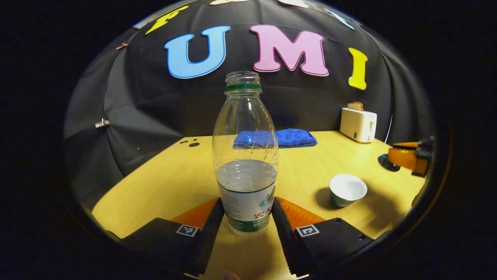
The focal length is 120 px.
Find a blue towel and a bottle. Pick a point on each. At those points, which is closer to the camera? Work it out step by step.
Blue towel: at (294, 138), depth ≈ 47.4 cm
Bottle: at (244, 135), depth ≈ 8.9 cm
Depths: 8.9 < 47.4
Answer: bottle
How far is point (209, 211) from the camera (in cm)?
10.3
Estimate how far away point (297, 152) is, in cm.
40.9
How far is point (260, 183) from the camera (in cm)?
9.4
